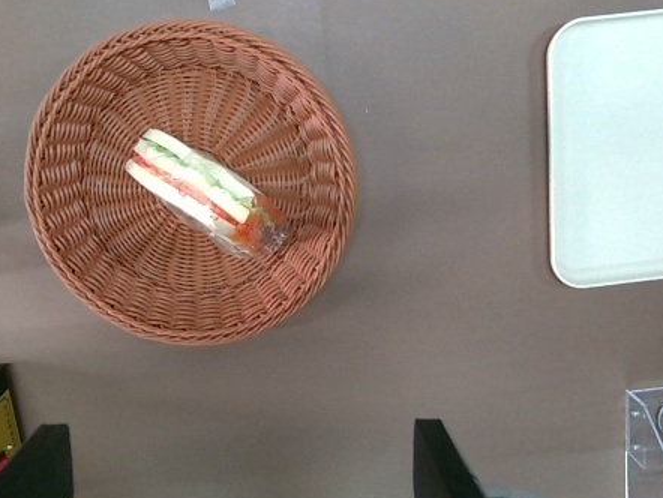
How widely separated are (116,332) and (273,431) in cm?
20.0

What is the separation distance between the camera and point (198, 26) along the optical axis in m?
0.472

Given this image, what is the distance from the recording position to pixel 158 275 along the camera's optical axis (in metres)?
0.570

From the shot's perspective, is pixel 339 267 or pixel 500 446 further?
pixel 500 446

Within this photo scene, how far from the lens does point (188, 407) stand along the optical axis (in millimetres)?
624

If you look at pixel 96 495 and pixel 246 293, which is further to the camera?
pixel 96 495

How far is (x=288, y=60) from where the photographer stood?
1.594 ft

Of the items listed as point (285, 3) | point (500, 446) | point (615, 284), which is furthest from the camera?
point (500, 446)

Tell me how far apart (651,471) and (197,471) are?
0.504 meters

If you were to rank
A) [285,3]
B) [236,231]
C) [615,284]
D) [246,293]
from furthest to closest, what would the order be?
[615,284]
[246,293]
[285,3]
[236,231]

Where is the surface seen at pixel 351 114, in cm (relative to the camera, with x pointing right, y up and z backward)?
(1.9, 13.0, -56.0)

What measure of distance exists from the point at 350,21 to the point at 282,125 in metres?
0.115

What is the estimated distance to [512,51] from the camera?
55.8 cm

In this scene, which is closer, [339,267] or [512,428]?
[339,267]

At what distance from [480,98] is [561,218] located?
147mm

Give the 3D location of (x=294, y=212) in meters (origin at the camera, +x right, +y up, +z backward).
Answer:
(-0.037, 0.036, -0.566)

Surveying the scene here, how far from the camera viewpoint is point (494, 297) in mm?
621

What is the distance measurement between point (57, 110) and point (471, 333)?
0.461 metres

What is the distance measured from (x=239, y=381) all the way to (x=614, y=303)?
401mm

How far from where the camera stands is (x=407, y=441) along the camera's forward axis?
656 mm

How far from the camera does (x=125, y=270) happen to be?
22.18 inches

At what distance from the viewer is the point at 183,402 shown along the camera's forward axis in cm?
62.2

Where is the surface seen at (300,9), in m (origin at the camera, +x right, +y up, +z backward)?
(-0.029, 0.223, -0.530)
